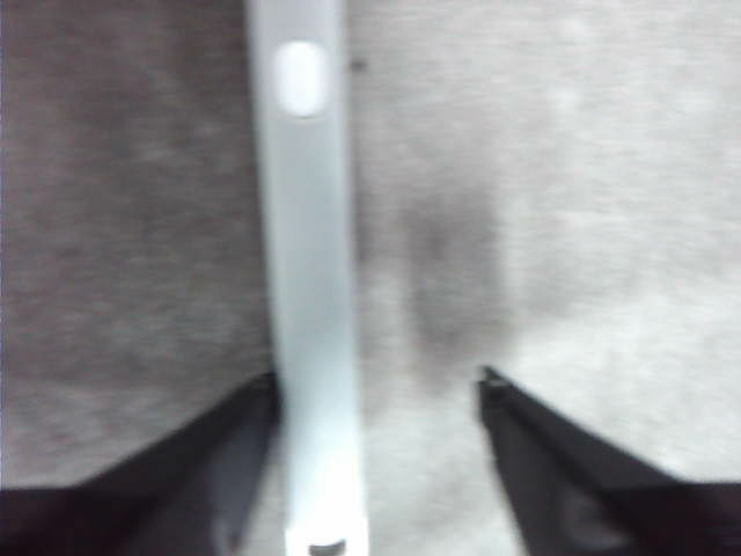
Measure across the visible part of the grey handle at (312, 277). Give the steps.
Real span: about 2.0 cm
Opposite edges: (269, 280), (353, 275)
Span in the image = sqrt((353 - 269)^2 + (280 - 275)^2) = 84 px
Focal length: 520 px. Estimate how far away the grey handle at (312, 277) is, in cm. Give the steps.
Depth = focal length * real span / span in the image = 520 * 2.0 / 84 = 12.4 cm
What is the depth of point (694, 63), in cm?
17.7
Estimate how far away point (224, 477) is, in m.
0.096
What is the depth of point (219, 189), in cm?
12.9
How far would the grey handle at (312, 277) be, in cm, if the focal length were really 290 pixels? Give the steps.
Depth = focal length * real span / span in the image = 290 * 2.0 / 84 = 6.9 cm
